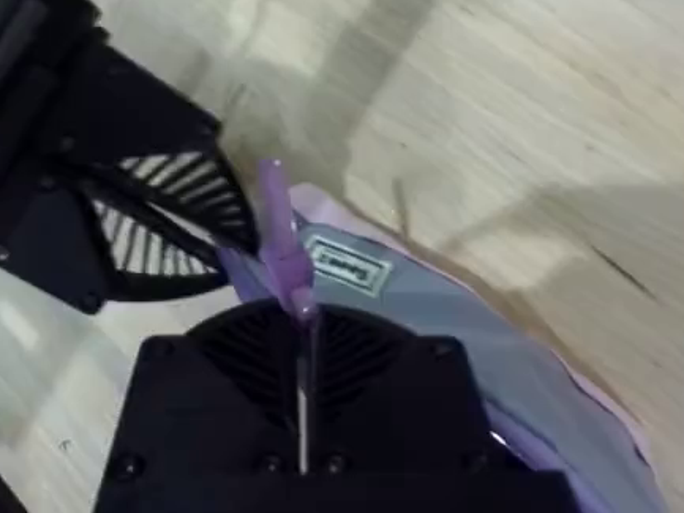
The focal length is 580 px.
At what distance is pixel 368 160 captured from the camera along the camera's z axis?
0.309 metres

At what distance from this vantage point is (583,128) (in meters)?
0.277

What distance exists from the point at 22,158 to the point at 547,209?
0.225 meters

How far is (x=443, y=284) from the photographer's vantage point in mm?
241

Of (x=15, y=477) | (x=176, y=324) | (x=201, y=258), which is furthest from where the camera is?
(x=15, y=477)

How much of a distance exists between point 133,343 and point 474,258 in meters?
0.217

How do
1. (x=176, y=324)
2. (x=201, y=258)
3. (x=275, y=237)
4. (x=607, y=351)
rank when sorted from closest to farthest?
(x=275, y=237), (x=201, y=258), (x=607, y=351), (x=176, y=324)

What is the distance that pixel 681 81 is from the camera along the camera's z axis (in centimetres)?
26.4

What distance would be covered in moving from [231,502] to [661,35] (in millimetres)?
270

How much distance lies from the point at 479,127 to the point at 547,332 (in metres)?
0.105

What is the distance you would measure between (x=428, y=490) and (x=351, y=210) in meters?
0.219

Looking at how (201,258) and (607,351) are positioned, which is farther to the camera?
(607,351)

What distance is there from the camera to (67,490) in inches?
15.15

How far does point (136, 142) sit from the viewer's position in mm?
185

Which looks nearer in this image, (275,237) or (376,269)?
(275,237)

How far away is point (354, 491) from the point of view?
10.3cm

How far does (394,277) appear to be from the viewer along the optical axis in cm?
23.9

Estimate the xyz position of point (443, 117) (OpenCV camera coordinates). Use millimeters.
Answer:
(50, -70, 296)

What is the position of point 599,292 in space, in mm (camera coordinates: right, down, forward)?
(119, 17, 277)

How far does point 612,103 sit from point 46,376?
378mm

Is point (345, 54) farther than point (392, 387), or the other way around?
point (345, 54)

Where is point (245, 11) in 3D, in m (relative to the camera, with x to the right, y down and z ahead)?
(-0.055, -0.140, 0.327)

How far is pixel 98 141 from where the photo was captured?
182 mm
